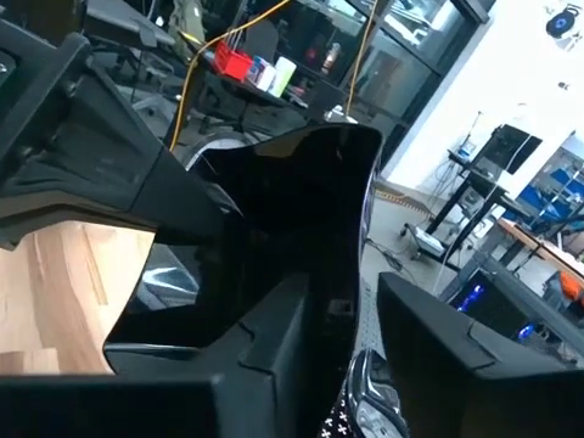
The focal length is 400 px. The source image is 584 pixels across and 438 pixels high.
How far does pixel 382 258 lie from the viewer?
3272 mm

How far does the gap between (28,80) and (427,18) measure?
5.177 m

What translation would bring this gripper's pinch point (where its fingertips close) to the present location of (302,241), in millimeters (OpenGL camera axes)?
(-12, 11, -29)

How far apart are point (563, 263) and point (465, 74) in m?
3.154

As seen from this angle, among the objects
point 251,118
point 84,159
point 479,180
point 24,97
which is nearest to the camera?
point 24,97

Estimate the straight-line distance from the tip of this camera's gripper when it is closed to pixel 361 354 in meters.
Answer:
0.220

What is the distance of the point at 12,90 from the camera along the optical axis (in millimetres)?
114

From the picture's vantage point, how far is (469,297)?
108.81 inches

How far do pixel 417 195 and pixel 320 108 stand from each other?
2903 millimetres

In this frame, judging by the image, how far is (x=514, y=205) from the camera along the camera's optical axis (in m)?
3.331

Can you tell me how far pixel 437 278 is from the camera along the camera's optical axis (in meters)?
3.478

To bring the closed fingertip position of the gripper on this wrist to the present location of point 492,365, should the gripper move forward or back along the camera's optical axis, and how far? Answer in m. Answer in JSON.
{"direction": "back", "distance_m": 0.052}

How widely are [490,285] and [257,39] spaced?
247.0cm

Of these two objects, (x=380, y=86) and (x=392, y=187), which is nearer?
(x=380, y=86)

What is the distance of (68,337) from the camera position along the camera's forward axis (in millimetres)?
377

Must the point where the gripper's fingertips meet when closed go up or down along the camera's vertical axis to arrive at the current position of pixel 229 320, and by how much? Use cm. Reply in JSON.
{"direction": "down", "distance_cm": 1.9}

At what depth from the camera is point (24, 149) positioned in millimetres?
116

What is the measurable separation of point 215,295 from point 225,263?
13 millimetres

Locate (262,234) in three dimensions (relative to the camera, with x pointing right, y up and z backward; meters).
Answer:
(-0.011, -0.006, -0.156)

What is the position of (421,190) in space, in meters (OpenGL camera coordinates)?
(1.791, 0.393, -5.351)

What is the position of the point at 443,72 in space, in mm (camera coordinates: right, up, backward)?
(1937, 1871, -4921)

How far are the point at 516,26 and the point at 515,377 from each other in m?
5.695

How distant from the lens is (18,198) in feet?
0.388

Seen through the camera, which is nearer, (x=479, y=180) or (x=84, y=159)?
(x=84, y=159)

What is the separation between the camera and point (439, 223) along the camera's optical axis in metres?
4.097

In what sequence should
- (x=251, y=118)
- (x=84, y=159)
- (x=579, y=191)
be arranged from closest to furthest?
(x=84, y=159)
(x=251, y=118)
(x=579, y=191)

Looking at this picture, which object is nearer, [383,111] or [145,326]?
[145,326]
